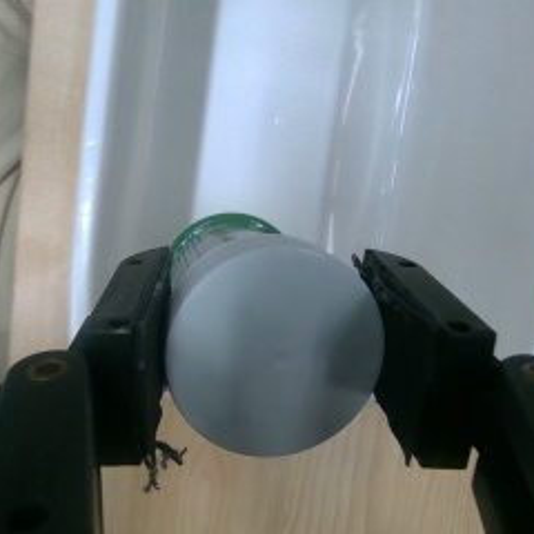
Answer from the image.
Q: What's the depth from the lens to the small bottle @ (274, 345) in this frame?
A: I'd estimate 8.3 centimetres.
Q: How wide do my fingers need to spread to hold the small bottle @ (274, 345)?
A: About 3.7 centimetres, judging by the image.
